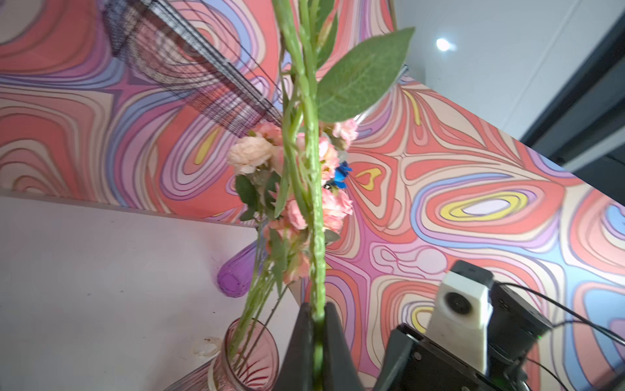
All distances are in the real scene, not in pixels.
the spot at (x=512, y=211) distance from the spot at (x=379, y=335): 57.5 centimetres
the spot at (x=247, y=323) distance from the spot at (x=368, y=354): 63.1 centimetres
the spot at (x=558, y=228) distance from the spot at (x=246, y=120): 96.8 centimetres
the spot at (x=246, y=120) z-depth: 68.8 centimetres
